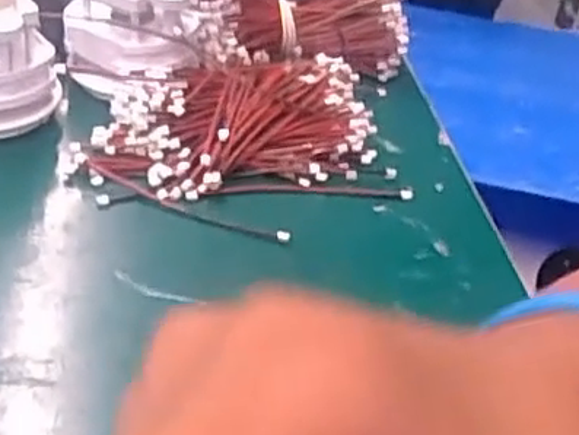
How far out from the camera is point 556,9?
2.501 metres

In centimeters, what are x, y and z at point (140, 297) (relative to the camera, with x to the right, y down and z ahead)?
(-5.8, 3.1, 35.8)

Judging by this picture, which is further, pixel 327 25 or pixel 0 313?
pixel 327 25

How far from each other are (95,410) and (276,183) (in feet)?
0.524

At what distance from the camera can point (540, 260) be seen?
0.800 m

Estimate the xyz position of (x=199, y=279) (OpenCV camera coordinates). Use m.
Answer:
(-0.037, 0.025, 0.373)

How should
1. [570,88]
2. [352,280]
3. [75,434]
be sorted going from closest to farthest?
[75,434] → [352,280] → [570,88]

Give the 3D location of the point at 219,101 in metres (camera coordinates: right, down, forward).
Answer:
(-0.035, -0.058, 0.455)

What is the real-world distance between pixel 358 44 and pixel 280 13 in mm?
48

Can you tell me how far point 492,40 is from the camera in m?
1.026

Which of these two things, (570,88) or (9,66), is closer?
(9,66)

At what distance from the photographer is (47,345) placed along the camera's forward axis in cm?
33.2

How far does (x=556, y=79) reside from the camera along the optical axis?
967 millimetres

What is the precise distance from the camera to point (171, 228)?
400 mm

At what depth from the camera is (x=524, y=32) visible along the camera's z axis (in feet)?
3.444

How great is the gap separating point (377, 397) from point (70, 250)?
0.276m

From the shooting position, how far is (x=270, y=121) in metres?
0.445

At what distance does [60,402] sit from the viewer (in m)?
0.310

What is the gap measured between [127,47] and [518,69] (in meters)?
0.620

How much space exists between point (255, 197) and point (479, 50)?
642mm

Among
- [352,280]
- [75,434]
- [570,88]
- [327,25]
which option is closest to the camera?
[75,434]

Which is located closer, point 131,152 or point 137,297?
point 137,297

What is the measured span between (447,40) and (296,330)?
35.94 inches
